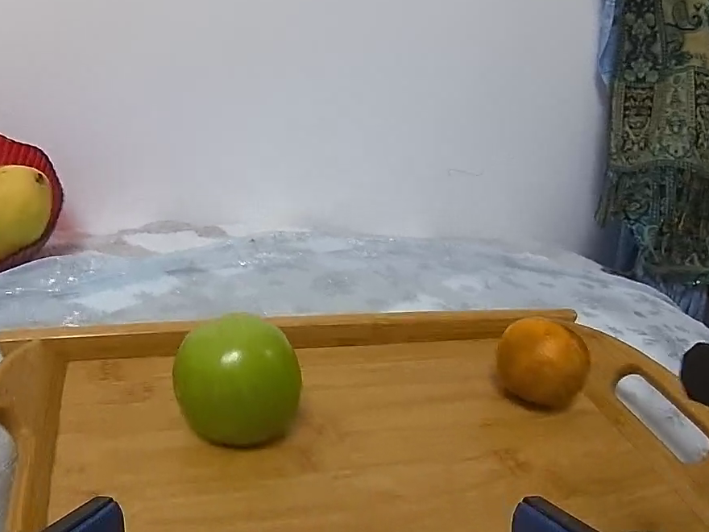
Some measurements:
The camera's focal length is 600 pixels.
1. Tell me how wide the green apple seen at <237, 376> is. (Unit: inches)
2.2 inches
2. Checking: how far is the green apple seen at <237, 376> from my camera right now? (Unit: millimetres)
255 millimetres
